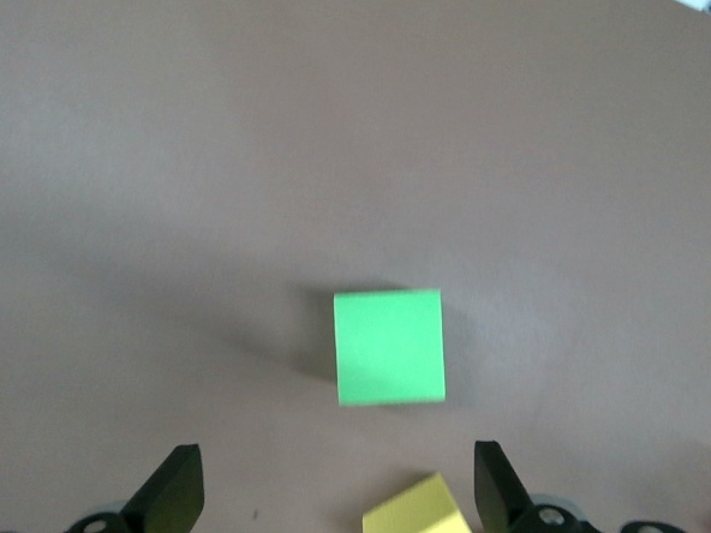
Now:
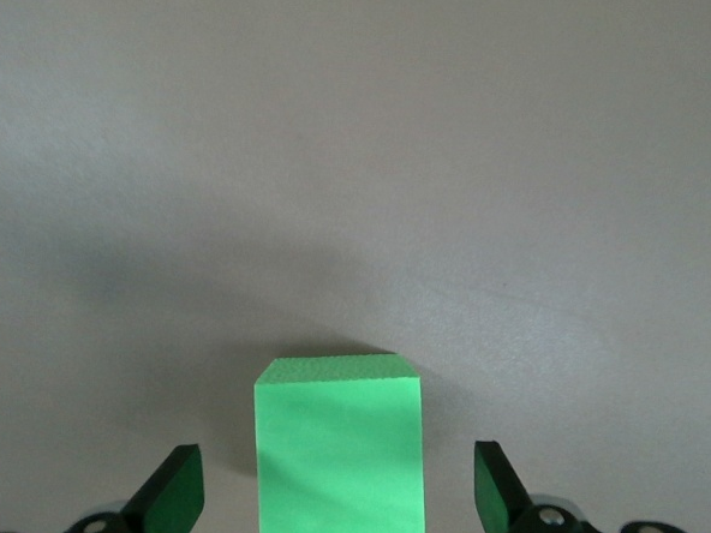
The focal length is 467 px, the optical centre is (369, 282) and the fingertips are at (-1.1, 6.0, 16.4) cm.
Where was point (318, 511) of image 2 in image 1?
[376, 380]
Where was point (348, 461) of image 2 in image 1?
[395, 347]
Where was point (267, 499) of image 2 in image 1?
[342, 372]
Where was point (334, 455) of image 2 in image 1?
[385, 344]
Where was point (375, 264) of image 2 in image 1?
[405, 229]
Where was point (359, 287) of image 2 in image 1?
[394, 245]
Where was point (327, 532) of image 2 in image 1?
[381, 393]
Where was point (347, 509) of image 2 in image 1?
[394, 378]
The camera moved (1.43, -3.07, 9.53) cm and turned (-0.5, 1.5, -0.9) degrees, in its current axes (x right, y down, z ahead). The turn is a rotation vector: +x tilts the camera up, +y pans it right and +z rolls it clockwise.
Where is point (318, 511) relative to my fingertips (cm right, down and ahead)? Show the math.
In image 1: (376, 380)
Lens distortion: small
With the camera's turn undone = (376, 380) rotated by (0.5, -1.5, 0.9) degrees = (362, 376)
Shift in y = 376 − 511 = -135 px
Pixels from centre = 376 − 282 = 94 px
Depth = (focal length × move down − pixels from centre × move ahead) / shift = (467 × (-3.07) − 94 × 9.53) / (-135) = (-1433.69 − 895.82) / (-135) = -2329.51 / (-135) = 17.3 cm
Right of the camera = (x − centre x) × depth / focal length = (318 − 369) × 17.3 / 467 = -1.9 cm
Down from the camera = (y − centre y) × depth / focal length = (511 − 282) × 17.3 / 467 = 8.5 cm
From the fingertips = (right, down, depth) − fingertips = (-1.9, 8.5, 17.3) − (-1.1, 6.0, 16.4) = (-0.8, 2.5, 0.9) cm
Between the fingers? no
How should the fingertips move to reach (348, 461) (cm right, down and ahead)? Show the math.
In image 1: (395, 347)
Lens distortion: small
With the camera's turn undone = (395, 347) rotated by (0.5, -1.5, 0.9) degrees = (382, 343)
Shift in y = 343 − 461 = -118 px
Pixels from centre = 343 − 282 = 61 px
Depth = (focal length × move down − pixels from centre × move ahead) / shift = (467 × (-3.07) − 61 × 9.53) / (-118) = (-1433.69 − 581.33) / (-118) = -2015.02 / (-118) = 17.1 cm
Right of the camera = (x − centre x) × depth / focal length = (348 − 369) × 17.1 / 467 = -0.8 cm
Down from the camera = (y − centre y) × depth / focal length = (461 − 282) × 17.1 / 467 = 6.6 cm
From the fingertips = (right, down, depth) − fingertips = (-0.8, 6.6, 17.1) − (-1.1, 6.0, 16.4) = (0.3, 0.6, 0.7) cm
Between the fingers? maybe
